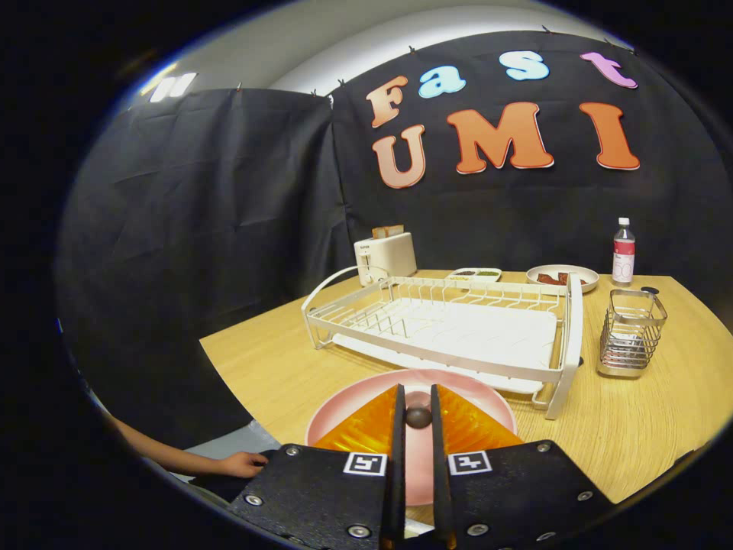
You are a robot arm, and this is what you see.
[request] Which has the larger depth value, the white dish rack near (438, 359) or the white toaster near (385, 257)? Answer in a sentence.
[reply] The white toaster is more distant.
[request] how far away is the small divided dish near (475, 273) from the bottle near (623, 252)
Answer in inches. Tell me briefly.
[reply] Close to 17.3 inches.
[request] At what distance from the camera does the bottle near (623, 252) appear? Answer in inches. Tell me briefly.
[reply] Roughly 13.4 inches.
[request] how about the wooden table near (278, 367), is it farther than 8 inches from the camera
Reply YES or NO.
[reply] YES
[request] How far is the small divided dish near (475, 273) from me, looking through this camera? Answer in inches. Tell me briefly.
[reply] Roughly 27.2 inches from the viewpoint.
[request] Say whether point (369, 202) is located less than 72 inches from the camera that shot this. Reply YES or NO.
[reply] YES
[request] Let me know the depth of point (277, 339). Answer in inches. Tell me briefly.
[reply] Roughly 18.6 inches from the viewpoint.
